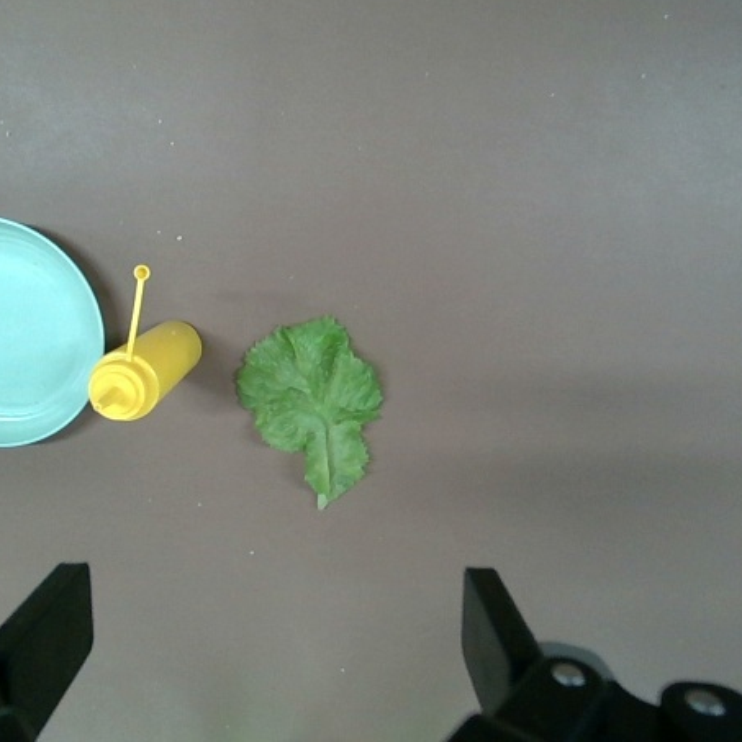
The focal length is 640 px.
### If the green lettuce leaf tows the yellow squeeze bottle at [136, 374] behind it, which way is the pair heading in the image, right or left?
right

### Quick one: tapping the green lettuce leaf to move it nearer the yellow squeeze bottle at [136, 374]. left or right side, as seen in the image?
right

